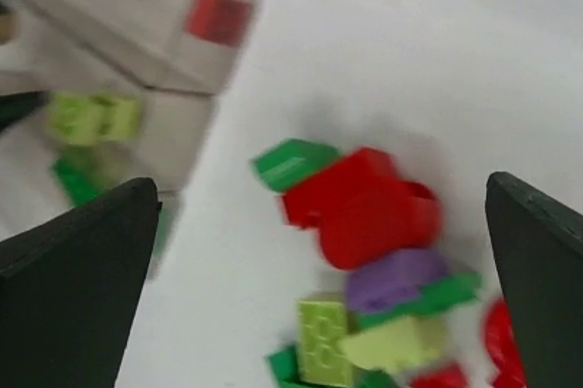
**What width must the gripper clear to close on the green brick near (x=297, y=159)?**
2.4cm

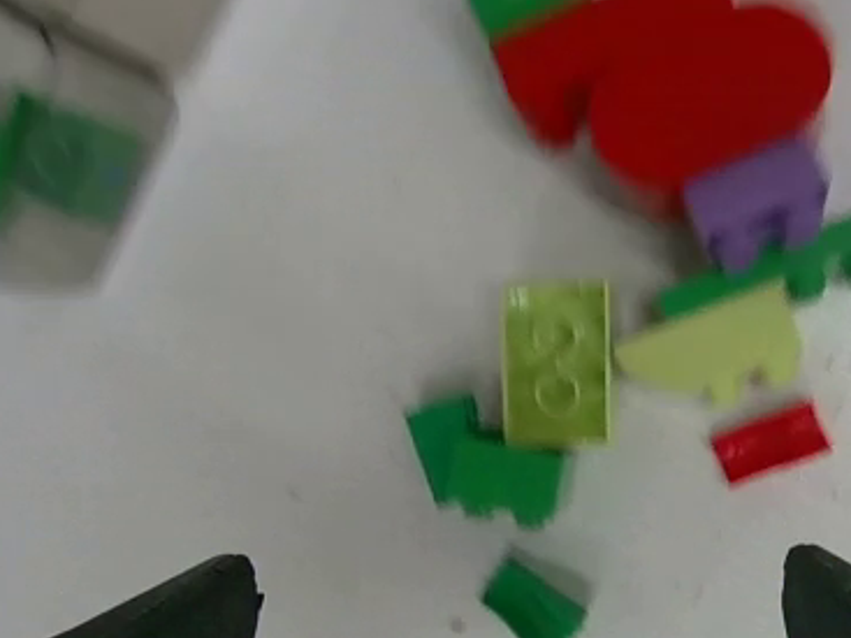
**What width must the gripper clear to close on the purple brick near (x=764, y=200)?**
3.1cm

